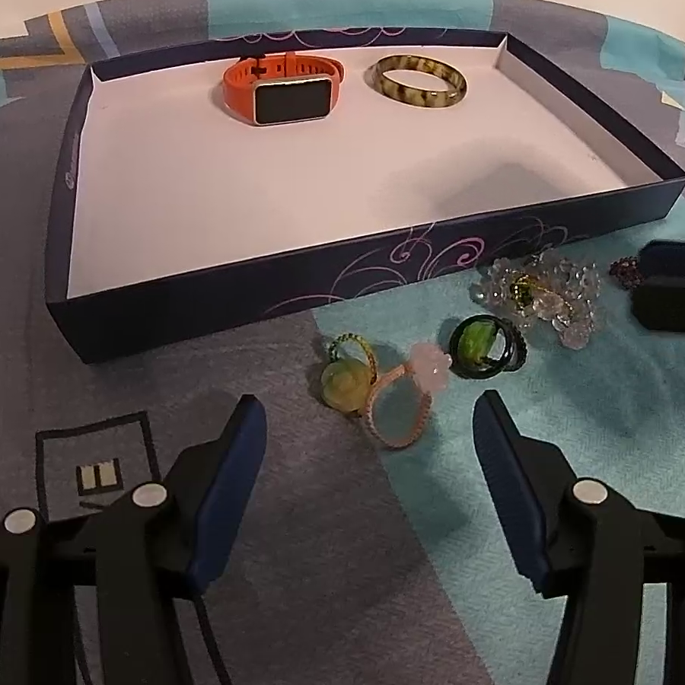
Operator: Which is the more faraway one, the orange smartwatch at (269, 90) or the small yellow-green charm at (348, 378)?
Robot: The orange smartwatch
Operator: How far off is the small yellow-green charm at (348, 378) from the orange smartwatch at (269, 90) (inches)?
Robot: 6.1 in
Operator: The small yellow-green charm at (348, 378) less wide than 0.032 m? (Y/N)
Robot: Y
